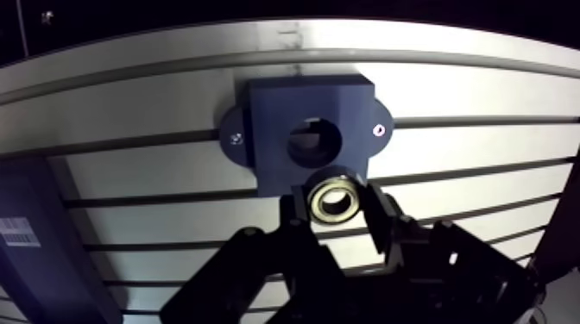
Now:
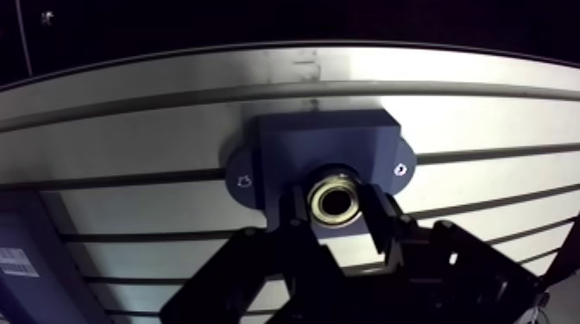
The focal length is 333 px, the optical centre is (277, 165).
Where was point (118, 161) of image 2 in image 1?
[122, 125]
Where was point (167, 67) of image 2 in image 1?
[169, 38]
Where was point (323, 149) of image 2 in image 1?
[305, 106]
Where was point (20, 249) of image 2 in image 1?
[24, 217]
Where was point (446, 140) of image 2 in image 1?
[422, 105]
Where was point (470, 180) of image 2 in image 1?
[449, 146]
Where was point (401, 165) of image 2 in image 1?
[380, 126]
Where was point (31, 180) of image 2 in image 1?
[39, 147]
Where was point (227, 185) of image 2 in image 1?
[221, 145]
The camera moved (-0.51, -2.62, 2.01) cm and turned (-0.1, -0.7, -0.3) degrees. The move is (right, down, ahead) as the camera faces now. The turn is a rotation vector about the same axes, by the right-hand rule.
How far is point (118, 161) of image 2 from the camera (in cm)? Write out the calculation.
Match in image 1: (122, 125)
Lens distortion: too large to triangulate
Depth ≈ 19.1 cm
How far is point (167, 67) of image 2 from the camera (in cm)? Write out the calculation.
Match in image 1: (169, 38)
Lens distortion: too large to triangulate
Depth ≈ 16.5 cm
